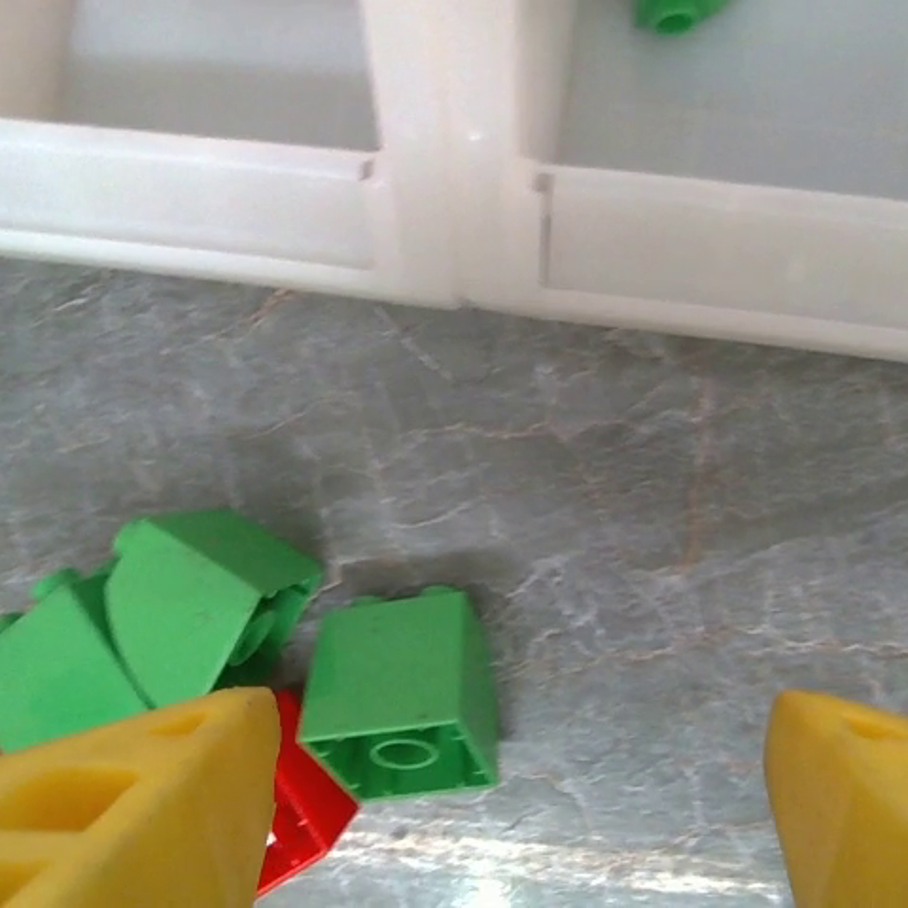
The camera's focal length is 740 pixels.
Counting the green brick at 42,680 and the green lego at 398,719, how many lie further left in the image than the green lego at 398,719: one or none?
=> One
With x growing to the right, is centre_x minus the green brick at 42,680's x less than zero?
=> No
